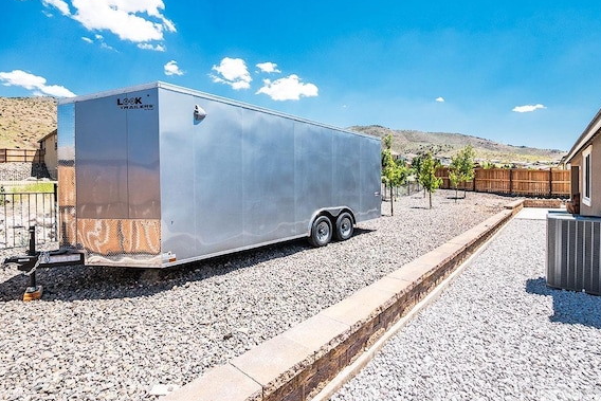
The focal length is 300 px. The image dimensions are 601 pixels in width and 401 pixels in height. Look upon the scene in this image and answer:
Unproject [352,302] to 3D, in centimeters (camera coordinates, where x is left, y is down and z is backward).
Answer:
(-55, 104, -314)

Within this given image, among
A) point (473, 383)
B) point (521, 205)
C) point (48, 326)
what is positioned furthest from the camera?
point (521, 205)

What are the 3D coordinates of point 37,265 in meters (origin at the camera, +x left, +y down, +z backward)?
(3.43, 0.84, -4.13)

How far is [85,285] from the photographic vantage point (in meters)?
4.60

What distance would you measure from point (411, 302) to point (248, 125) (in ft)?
12.0

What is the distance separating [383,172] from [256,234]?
403 inches

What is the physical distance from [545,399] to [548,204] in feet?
57.9

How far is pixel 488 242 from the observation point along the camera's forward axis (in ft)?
24.4

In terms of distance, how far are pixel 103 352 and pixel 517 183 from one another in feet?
87.3

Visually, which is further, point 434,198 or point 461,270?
point 434,198

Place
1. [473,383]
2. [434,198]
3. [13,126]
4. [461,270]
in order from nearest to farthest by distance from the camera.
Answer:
[473,383] → [461,270] → [434,198] → [13,126]

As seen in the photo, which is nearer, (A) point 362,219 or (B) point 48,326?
(B) point 48,326

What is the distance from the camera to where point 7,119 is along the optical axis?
2102 inches

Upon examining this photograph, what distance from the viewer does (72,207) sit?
4582 mm

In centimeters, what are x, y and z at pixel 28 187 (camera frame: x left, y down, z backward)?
(1425, -68, -1653)

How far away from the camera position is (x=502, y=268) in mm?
5588

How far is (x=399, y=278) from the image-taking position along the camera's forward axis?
12.4 ft

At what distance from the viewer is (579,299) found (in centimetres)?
404

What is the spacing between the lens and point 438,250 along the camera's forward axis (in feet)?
17.2

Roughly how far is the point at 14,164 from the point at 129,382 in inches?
1660

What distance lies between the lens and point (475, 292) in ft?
14.5

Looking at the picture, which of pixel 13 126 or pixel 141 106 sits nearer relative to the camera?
pixel 141 106

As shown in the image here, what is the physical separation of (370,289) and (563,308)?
2595 mm
